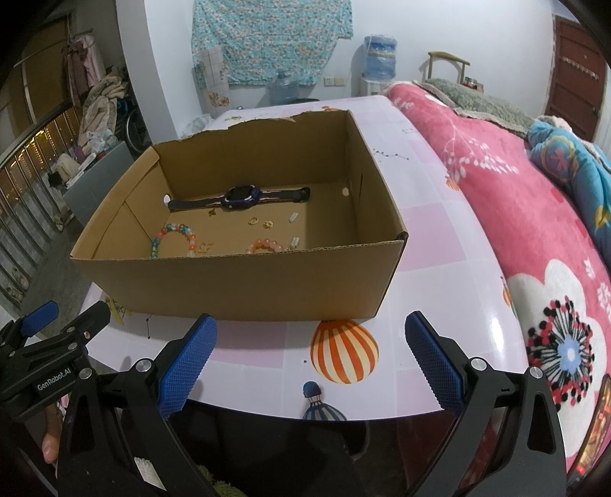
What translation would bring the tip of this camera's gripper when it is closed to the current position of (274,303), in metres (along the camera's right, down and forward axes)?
(-0.031, 0.004, 0.050)

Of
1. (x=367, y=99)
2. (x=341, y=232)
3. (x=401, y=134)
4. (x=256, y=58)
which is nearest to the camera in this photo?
(x=341, y=232)

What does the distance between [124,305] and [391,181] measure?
0.40 m

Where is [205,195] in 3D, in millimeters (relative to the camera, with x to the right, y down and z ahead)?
(-173, -90, 342)

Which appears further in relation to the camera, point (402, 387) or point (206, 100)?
point (206, 100)

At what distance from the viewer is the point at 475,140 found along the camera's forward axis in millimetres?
369

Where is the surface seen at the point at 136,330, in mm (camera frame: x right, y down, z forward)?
(-209, 93, 208)

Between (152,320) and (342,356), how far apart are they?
0.694ft

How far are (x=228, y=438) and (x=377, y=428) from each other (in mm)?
126

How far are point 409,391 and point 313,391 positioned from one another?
0.08 metres

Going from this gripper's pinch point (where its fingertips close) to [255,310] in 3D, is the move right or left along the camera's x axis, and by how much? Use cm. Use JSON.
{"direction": "left", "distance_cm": 4.9}

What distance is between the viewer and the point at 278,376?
0.18 metres

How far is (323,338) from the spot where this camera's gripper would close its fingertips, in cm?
8.1

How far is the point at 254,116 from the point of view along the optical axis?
1.941 feet

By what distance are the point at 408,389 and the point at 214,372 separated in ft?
0.56

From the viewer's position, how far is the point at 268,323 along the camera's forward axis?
212 millimetres

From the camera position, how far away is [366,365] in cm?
18.0

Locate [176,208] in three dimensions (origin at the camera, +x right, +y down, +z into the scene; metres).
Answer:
(-0.217, -0.068, 0.324)

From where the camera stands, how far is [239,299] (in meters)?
0.17

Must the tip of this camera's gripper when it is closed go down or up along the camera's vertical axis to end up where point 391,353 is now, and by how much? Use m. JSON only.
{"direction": "down", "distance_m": 0.052}

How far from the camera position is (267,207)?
1.019 feet

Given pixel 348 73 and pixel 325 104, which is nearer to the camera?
pixel 325 104

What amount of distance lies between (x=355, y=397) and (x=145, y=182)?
36.4 cm

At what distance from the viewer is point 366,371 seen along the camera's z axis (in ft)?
0.58

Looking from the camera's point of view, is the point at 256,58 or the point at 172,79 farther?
the point at 256,58

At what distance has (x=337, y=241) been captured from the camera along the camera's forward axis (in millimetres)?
265

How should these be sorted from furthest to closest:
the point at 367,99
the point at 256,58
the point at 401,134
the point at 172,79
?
the point at 256,58 → the point at 172,79 → the point at 367,99 → the point at 401,134
